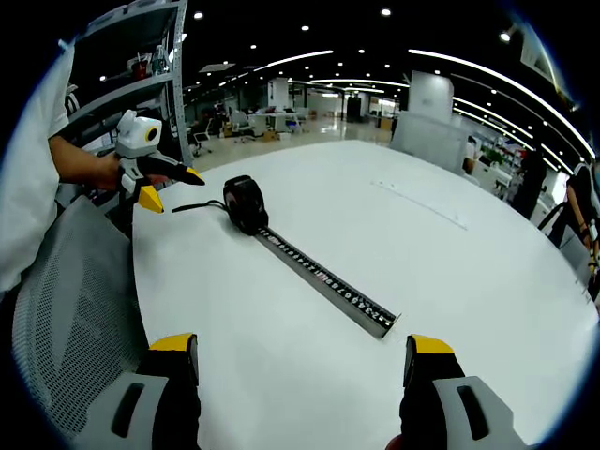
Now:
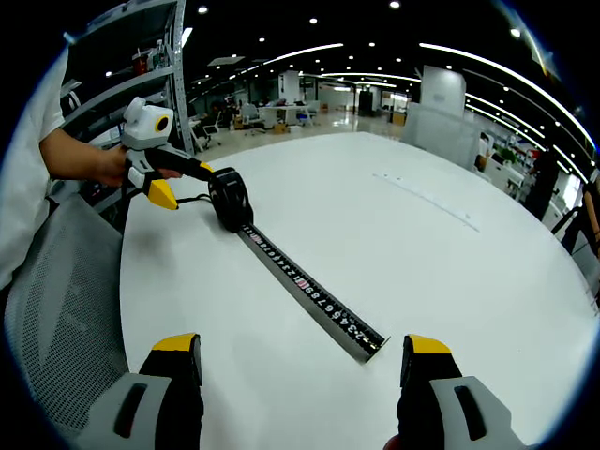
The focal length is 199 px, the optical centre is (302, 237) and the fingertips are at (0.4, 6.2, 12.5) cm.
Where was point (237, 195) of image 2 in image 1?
[256, 201]
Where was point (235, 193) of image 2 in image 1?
[255, 199]
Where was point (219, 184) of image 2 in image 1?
[239, 191]
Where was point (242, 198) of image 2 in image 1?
[259, 203]
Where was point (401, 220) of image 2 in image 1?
[399, 222]
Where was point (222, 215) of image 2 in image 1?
[239, 219]
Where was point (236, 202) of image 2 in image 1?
[255, 208]
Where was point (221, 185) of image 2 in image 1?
[241, 192]
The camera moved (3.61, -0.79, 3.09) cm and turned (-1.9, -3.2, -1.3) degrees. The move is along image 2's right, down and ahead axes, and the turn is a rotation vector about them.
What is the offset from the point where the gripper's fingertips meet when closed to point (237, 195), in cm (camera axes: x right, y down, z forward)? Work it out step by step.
In image 1: (256, 201)
Lens distortion: too large to triangulate
Estimated depth ≈ 27.5 cm
Right of the camera ≈ -9.5 cm
Down from the camera ≈ -6.1 cm
From the fingertips = (right, down, depth) - fingertips = (-9.5, -6.1, 27.5) - (0.4, 6.2, 12.5) = (-9.9, -12.3, 15.0) cm
Between the fingers? no
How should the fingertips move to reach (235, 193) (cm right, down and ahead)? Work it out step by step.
In image 1: (255, 199)
Lens distortion: too large to triangulate
Estimated depth ≈ 27.3 cm
Right of the camera ≈ -9.8 cm
Down from the camera ≈ -6.4 cm
From the fingertips = (right, down, depth) - fingertips = (-9.8, -6.4, 27.3) - (0.4, 6.2, 12.5) = (-10.2, -12.6, 14.8) cm
Between the fingers? no
